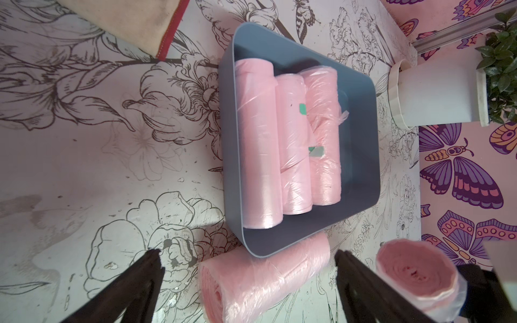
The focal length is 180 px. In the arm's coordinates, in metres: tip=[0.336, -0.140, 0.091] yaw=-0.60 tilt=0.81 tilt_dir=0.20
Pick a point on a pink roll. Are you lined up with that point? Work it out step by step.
Pink roll: at (246, 283)
Going straight down, the gripper lands at: (197, 225)
Offset right in the image ≈ 0.023 m
Offset up in the image ≈ -0.034 m
Image right, in the arm's axes = (cos(yaw), sin(yaw)) = (cos(-0.60), sin(-0.60)) = (0.825, -0.565)
Image up, in the arm's axes = (-sin(yaw), cos(yaw)) = (0.565, 0.825)
Move = offset right × image right + offset up × image up = 0.023 × (0.825, -0.565) + (-0.034) × (0.565, 0.825) = (0.000, -0.041) m
Target = tip + move = (0.336, -0.140) + (0.000, -0.041) = (0.336, -0.181) m
Length of the move = √(0.000² + (-0.041)²) = 0.041 m
Lined up (within 0.02 m)? 0.041 ≥ 0.02, so no
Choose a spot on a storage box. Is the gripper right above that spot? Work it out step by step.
Storage box: at (255, 43)
Going straight down, the gripper lands at: (197, 225)
Offset right in the image ≈ 0.041 m
Offset up in the image ≈ 0.158 m
Image right, in the arm's axes = (cos(yaw), sin(yaw)) = (cos(-0.60), sin(-0.60)) = (0.825, -0.565)
Image up, in the arm's axes = (-sin(yaw), cos(yaw)) = (0.565, 0.825)
Move = offset right × image right + offset up × image up = 0.041 × (0.825, -0.565) + 0.158 × (0.565, 0.825) = (0.123, 0.107) m
Target = tip + move = (0.336, -0.140) + (0.123, 0.107) = (0.459, -0.033) m
Length of the move = √(0.123² + 0.107²) = 0.163 m
Lined up (within 0.02 m)? 0.163 ≥ 0.02, so no
